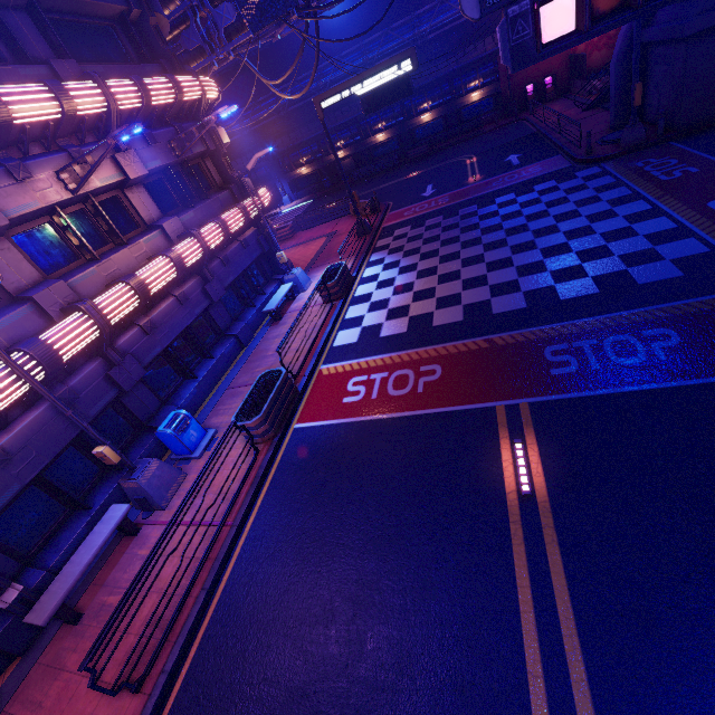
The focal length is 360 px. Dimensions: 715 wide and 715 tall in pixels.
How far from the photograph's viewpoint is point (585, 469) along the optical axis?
6195 millimetres

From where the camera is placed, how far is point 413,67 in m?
16.4

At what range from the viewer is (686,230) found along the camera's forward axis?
10.4m

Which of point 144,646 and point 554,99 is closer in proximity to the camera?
point 144,646

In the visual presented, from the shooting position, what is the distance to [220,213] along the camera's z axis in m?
15.3

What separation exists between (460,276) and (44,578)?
14.4 metres

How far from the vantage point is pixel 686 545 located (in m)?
4.90

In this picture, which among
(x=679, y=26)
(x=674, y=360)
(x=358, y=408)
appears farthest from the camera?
(x=679, y=26)

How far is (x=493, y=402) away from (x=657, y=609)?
167 inches

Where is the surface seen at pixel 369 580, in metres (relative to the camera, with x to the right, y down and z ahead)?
(0.20, 3.81, 6.11)

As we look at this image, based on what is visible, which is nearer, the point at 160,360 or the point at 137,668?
the point at 137,668

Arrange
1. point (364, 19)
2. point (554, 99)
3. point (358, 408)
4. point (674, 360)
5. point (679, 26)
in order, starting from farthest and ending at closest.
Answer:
point (364, 19) > point (554, 99) > point (679, 26) > point (358, 408) > point (674, 360)

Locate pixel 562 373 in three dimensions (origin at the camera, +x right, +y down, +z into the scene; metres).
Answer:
(4.60, 0.36, 8.02)

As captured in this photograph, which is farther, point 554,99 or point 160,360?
point 554,99

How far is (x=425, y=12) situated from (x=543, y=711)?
46.0 metres

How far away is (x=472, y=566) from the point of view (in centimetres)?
568

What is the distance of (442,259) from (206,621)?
1400 centimetres

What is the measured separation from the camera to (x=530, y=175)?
19406mm

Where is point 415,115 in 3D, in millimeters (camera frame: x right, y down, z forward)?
(6015, -25287, 37375)

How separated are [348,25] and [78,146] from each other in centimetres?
4678

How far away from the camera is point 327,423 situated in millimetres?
9672

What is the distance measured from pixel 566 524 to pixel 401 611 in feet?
9.63

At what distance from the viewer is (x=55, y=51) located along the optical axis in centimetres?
1059
